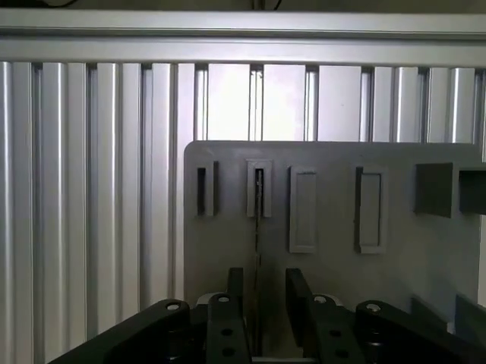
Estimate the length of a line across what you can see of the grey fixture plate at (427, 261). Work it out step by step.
True size ≈ 20.8 cm
Opposite edges: (185, 247), (478, 249)
Size in pixels = √((478 − 185)² + (249 − 247)²) = 293 px
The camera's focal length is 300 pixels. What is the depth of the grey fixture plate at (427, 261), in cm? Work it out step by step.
Distance = focal length × true size ÷ size in pixels = 300 × 20.8 ÷ 293 = 21.3 cm
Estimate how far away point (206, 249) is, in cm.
21.0
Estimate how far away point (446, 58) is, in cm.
21.1
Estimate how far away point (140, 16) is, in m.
0.212
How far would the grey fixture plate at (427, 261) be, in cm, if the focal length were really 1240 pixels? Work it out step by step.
Distance = focal length × true size ÷ size in pixels = 1240 × 20.8 ÷ 293 = 88.0 cm
